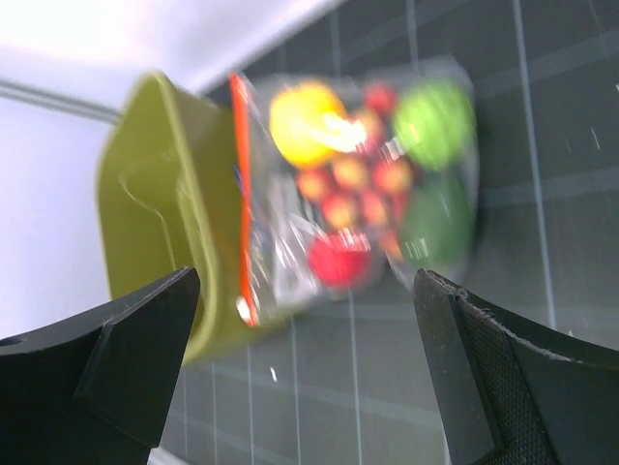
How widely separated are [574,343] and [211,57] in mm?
705

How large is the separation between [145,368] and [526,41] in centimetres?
39.5

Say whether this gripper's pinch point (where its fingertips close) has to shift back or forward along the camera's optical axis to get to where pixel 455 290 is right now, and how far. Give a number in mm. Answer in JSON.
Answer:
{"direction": "back", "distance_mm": 27}

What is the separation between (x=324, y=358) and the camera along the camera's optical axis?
19.10 inches

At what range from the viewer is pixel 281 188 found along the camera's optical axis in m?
0.388

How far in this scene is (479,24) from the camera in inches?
14.47

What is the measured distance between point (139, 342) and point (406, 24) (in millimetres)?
444

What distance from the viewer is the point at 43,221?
28.75 inches

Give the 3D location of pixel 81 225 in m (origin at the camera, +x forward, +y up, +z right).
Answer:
(0.777, 0.014, -0.474)

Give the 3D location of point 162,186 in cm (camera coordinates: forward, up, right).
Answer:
(68.5, 8.3, -26.9)

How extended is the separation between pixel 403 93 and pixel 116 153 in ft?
1.580

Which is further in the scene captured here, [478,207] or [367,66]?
[367,66]

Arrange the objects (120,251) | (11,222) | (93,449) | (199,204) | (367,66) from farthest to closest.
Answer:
(11,222)
(120,251)
(367,66)
(199,204)
(93,449)

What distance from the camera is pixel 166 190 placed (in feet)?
2.268

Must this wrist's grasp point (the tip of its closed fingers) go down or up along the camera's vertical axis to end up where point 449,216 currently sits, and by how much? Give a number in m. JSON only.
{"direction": "up", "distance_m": 0.032}

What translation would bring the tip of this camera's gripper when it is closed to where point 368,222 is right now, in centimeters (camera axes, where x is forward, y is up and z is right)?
(20.8, 2.7, 5.7)

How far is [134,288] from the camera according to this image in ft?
1.908

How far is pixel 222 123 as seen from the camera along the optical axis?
1.705 feet

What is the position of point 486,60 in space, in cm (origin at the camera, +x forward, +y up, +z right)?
(36.1, 16.5, 16.9)

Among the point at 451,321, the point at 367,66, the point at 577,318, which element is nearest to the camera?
the point at 451,321

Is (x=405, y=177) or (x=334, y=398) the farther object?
(x=334, y=398)

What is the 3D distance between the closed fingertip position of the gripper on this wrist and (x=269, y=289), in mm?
246

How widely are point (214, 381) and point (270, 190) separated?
0.419 m

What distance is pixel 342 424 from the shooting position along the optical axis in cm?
46.1

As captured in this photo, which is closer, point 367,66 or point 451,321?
point 451,321

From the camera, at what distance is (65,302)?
2.439 ft

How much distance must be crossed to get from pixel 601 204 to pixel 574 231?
27 millimetres
